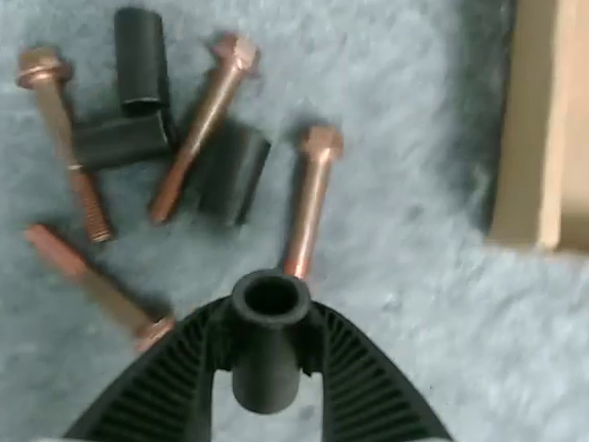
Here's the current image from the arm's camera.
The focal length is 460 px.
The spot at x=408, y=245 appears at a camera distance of 17.3 centimetres.
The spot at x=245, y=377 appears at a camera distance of 11.9 centimetres.
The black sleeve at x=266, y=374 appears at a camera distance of 11.6 centimetres.
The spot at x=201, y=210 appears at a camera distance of 16.7 centimetres.
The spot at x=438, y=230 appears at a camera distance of 17.2 centimetres.
